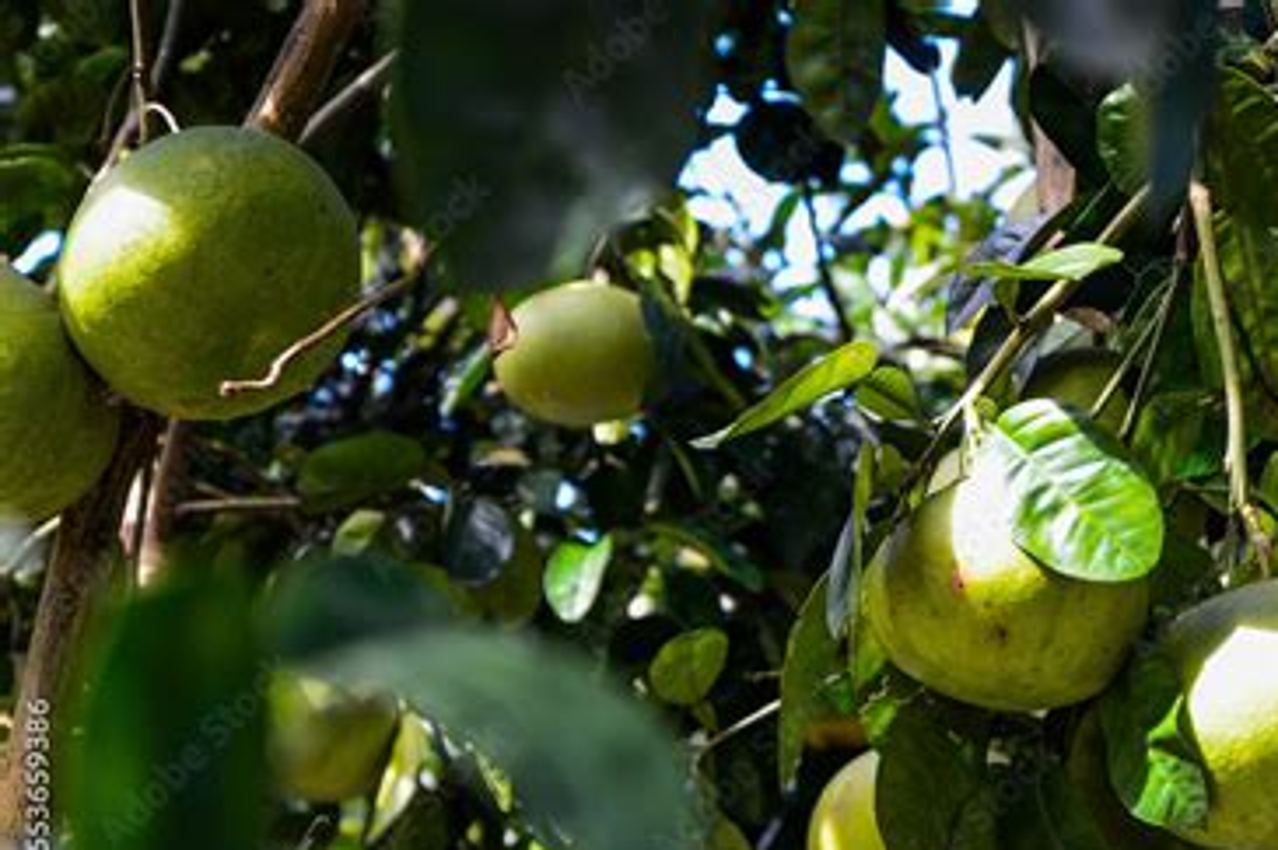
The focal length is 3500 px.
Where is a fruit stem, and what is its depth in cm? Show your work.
Pixel: (1230, 379)
Edges: (1199, 183), (1265, 575)
Apparent size = sqrt((1265 - 1199)^2 + (575 - 183)^2) = 398 px
Actual size ≈ 17.8 cm
Depth = focal length * actual size / apparent size = 3500 * 17.8 / 398 = 156.5 cm
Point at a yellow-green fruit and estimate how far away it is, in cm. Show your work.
Pixel: (208, 271)
Edges: (89, 362), (327, 180)
Apparent size = sqrt((327 - 89)^2 + (362 - 180)^2) = 300 px
Actual size ≈ 14.6 cm
Depth = focal length * actual size / apparent size = 3500 * 14.6 / 300 = 170.3 cm
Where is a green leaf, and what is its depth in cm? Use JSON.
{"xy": [166, 813], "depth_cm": 82.9}
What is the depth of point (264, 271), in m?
1.702
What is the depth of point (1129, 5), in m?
0.920
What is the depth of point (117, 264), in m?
1.696
